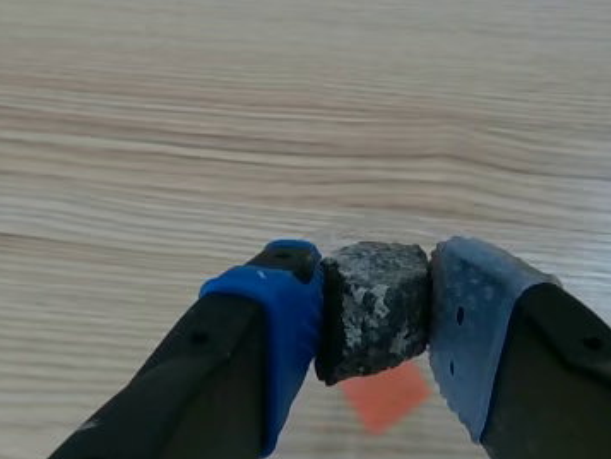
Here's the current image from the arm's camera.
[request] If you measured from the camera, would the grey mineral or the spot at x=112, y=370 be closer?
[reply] The grey mineral.
